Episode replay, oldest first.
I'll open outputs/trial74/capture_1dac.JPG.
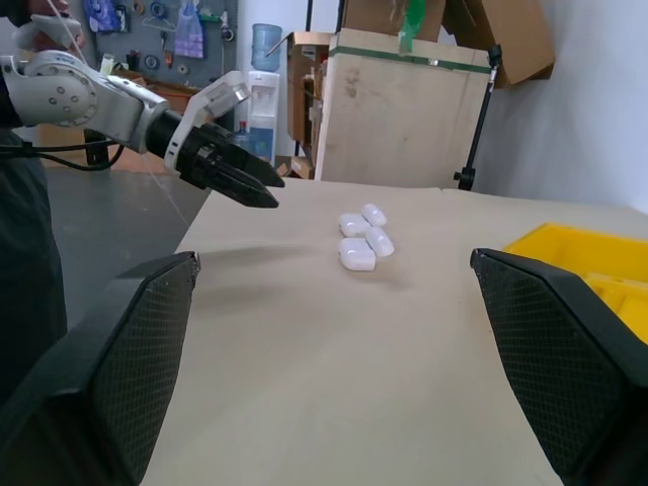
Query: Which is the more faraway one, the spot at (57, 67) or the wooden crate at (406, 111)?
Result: The wooden crate at (406, 111).
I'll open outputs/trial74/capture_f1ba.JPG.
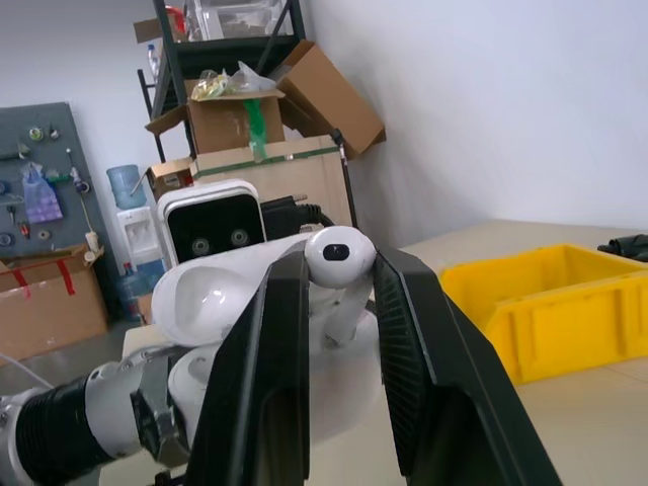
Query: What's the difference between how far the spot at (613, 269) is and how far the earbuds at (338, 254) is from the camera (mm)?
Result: 288 millimeters.
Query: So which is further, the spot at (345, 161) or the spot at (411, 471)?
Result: The spot at (345, 161).
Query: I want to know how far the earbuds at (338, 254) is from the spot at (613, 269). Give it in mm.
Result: 403 millimeters.
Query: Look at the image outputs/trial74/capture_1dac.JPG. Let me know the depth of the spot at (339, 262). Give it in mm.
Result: 433 millimeters.
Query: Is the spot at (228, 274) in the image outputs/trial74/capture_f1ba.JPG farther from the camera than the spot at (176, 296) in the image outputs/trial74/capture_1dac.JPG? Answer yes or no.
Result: Yes.
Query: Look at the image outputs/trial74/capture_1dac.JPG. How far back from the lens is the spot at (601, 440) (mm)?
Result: 60 millimeters.
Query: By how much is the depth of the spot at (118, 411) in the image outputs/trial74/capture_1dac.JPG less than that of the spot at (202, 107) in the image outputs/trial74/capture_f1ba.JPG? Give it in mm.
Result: 912 millimeters.
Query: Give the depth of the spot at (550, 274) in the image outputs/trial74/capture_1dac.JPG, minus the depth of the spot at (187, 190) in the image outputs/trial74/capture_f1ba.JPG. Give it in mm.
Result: -107 millimeters.
